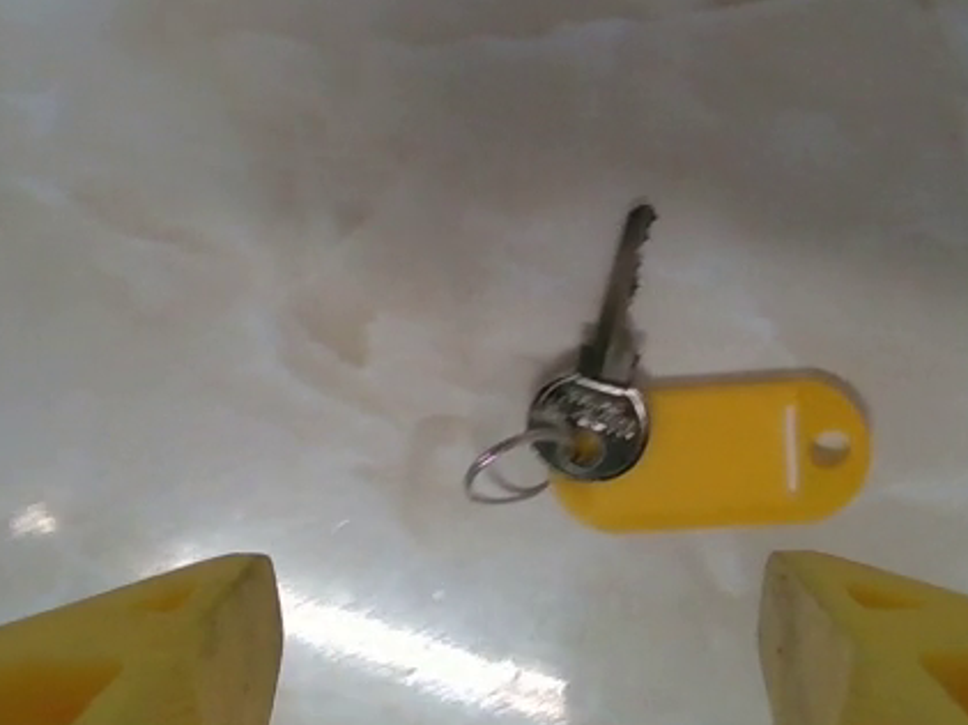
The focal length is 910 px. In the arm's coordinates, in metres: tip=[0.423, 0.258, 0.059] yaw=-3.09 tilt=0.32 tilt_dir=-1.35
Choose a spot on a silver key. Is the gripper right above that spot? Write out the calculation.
Silver key: at (594, 403)
Where the gripper would land: (534, 444)
Offset right in the image ≈ 0.008 m
Offset up in the image ≈ 0.006 m
Image right, in the arm's axes = (cos(yaw), sin(yaw)) = (cos(-3.09), sin(-3.09)) = (-0.999, -0.052)
Image up, in the arm's axes = (-sin(yaw), cos(yaw)) = (0.052, -0.999)
Move = offset right × image right + offset up × image up = 0.008 × (-0.999, -0.052) + 0.006 × (0.052, -0.999) = (-0.008, -0.006) m
Goal = tip + move = (0.423, 0.258) + (-0.008, -0.006) = (0.415, 0.252) m
Distance to move = √((-0.008)² + (-0.006)²) = 0.010 m
Lined up (within 0.02 m)? 0.010 < 0.02, so yes
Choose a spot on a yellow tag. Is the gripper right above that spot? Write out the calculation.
Yellow tag: at (753, 449)
Where the gripper would land: (534, 444)
Offset right in the image ≈ 0.033 m
Offset up in the image ≈ -0.001 m
Image right, in the arm's axes = (cos(yaw), sin(yaw)) = (cos(-3.09), sin(-3.09)) = (-0.999, -0.052)
Image up, in the arm's axes = (-sin(yaw), cos(yaw)) = (0.052, -0.999)
Move = offset right × image right + offset up × image up = 0.033 × (-0.999, -0.052) + (-0.001) × (0.052, -0.999) = (-0.033, -0.001) m
Goal = tip + move = (0.423, 0.258) + (-0.033, -0.001) = (0.390, 0.257) m
Distance to move = √((-0.033)² + (-0.001)²) = 0.033 m
Lined up (within 0.02 m)? 0.033 ≥ 0.02, so no
